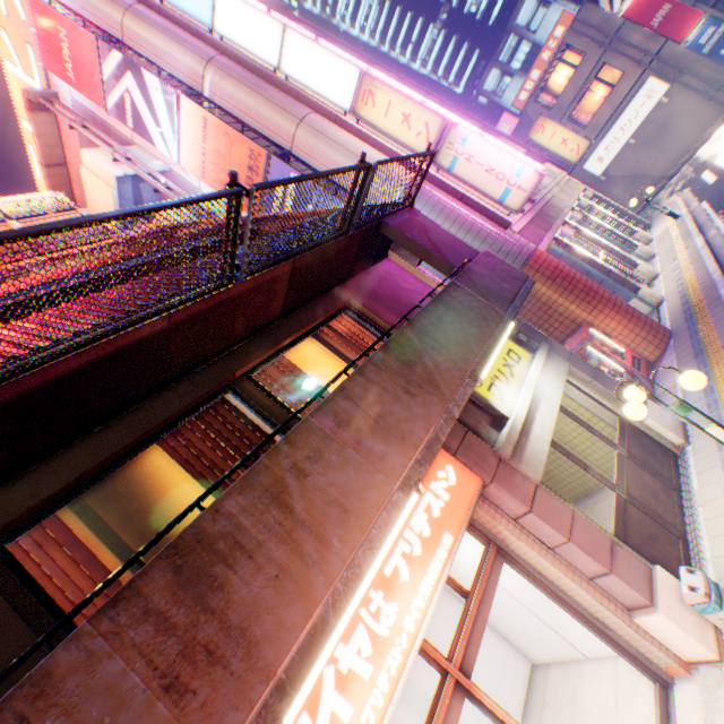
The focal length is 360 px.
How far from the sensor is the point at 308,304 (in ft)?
21.7

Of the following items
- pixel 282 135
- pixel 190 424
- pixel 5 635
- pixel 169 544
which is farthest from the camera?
pixel 282 135

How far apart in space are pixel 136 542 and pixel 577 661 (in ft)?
23.1

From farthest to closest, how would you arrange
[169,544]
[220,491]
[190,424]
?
[190,424] → [220,491] → [169,544]

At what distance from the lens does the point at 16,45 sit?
59.8ft

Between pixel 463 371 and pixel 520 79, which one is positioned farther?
pixel 520 79

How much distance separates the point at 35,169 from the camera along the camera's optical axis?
23312 mm

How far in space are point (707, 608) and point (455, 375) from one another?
4.06 m

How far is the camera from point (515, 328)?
7.79 meters

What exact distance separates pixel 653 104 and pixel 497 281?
3002 centimetres

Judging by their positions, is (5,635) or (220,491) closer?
(5,635)

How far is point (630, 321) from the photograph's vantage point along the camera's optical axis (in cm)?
1043

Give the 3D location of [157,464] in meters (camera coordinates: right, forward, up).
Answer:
(-2.58, 4.58, -1.29)

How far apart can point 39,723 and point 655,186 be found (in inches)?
1482

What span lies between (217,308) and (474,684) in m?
5.11

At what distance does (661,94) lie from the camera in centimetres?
2456

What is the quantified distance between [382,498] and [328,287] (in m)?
4.75

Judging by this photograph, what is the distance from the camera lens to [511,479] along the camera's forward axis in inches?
197

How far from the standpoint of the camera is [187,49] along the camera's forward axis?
13.6 m

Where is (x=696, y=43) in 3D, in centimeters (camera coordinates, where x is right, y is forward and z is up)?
(2163, 2342, 2060)

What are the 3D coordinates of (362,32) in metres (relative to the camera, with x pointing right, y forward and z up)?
(0.09, 56.72, 51.67)

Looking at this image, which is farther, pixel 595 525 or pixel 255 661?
pixel 595 525

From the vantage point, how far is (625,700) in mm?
4934
